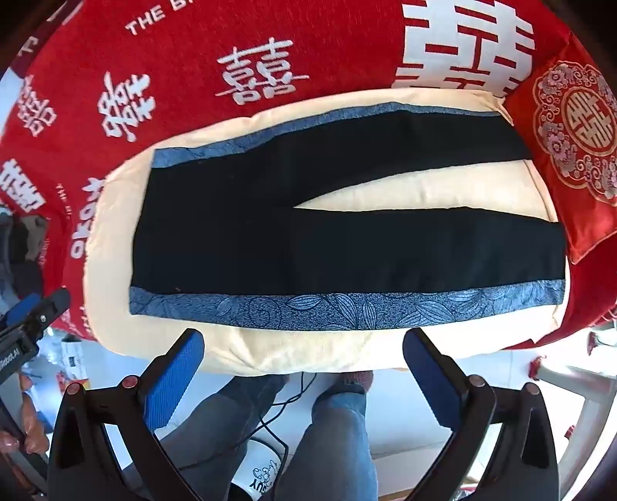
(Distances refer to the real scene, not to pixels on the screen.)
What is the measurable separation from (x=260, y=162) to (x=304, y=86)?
0.20m

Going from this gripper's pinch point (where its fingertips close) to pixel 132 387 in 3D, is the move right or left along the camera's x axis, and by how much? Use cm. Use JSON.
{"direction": "left", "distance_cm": 6.3}

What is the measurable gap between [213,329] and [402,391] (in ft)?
2.36

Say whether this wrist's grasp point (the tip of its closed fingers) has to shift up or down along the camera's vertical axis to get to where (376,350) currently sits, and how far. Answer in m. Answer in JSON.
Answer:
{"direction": "down", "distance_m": 0.090}

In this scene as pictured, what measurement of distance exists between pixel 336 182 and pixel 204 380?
91.5 centimetres

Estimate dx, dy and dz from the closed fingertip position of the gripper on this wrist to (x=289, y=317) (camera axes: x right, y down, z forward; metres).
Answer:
(-0.019, 0.039, 0.195)

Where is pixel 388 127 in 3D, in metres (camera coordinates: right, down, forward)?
(0.150, -0.239, 0.349)

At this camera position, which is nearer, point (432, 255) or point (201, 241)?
point (432, 255)

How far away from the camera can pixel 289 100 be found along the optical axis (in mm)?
417

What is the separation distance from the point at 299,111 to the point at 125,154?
49.9 centimetres

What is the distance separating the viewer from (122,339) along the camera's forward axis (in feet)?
1.34

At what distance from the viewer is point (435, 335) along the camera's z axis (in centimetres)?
29.7

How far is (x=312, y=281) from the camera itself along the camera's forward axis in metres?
0.32

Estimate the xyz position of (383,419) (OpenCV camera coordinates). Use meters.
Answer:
(0.302, 0.586, 0.713)

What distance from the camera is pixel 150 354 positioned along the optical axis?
1.308ft

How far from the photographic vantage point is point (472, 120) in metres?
0.32

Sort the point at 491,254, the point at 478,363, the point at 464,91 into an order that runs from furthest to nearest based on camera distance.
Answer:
the point at 478,363 > the point at 464,91 > the point at 491,254

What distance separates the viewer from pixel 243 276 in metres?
0.34

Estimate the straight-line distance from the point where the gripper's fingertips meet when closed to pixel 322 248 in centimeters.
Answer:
19.7

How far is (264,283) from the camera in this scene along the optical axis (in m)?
0.33

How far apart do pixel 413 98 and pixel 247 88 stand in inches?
13.57

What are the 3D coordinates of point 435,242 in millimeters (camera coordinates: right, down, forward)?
(179, -27, 285)

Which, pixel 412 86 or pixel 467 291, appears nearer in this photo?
pixel 467 291

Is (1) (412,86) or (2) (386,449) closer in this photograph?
(1) (412,86)

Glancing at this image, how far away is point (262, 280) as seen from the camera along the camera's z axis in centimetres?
33.6

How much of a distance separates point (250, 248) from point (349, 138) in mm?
248

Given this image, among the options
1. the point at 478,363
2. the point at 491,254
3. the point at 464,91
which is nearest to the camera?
the point at 491,254
